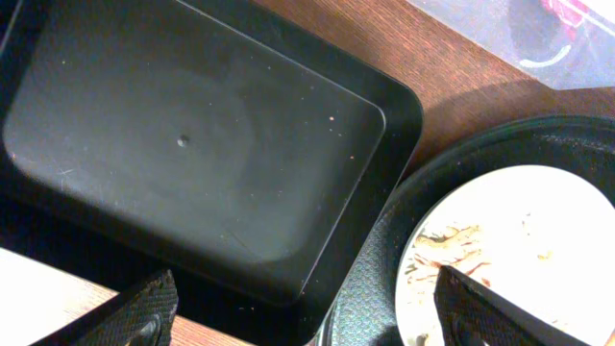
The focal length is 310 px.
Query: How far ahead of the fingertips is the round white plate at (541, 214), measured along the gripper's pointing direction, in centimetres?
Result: 13.4cm
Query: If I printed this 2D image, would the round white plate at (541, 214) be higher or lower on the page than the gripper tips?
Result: higher
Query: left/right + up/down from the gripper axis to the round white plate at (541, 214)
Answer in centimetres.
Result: 18.4cm to the right; 6.4cm down
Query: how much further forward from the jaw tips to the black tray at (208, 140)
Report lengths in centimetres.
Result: 13.4cm
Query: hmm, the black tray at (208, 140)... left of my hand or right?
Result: left
